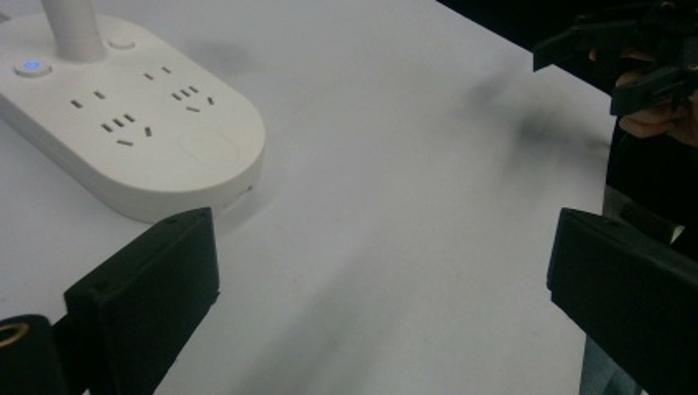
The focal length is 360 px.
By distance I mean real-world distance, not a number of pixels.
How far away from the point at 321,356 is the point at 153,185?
11.7 cm

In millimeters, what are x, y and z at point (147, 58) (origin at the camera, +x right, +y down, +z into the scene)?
(-130, -90, 229)

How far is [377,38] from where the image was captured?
1.324ft

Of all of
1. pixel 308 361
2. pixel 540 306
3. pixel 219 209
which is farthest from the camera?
pixel 540 306

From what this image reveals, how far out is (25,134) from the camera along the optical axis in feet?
0.65

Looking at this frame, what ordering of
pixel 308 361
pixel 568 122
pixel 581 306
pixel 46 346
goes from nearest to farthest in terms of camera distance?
pixel 46 346 < pixel 581 306 < pixel 308 361 < pixel 568 122

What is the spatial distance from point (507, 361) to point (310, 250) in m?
0.13

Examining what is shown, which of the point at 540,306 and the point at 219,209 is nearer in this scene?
the point at 219,209

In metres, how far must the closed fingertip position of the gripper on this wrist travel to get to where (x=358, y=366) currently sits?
0.10

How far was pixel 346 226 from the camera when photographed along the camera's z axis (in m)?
0.23

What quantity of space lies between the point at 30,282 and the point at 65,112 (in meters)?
0.09

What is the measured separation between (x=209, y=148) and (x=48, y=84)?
94 millimetres

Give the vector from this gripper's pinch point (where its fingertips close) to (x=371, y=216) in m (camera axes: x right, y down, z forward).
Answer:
(0.005, 0.005, 0.127)

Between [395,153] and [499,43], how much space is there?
0.32 m

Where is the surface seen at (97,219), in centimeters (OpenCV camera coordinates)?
(-13.2, 1.1, 18.6)

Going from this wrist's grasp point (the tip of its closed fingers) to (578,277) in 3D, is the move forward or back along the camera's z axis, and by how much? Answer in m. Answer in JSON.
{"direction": "back", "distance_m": 0.035}

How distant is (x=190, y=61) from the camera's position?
23.9 centimetres

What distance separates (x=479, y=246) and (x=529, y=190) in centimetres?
9.6

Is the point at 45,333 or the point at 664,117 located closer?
the point at 45,333

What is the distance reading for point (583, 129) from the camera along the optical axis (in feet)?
1.34

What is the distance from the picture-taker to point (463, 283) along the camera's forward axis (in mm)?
227

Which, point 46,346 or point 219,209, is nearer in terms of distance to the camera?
point 46,346

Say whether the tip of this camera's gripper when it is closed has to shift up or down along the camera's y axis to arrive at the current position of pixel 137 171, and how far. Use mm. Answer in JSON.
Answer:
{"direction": "up", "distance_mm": 20}

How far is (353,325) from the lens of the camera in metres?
0.19

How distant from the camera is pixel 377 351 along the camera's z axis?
0.606 feet

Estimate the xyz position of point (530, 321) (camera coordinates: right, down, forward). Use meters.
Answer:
(0.113, 0.077, 0.222)

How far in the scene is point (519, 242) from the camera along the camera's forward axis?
264mm
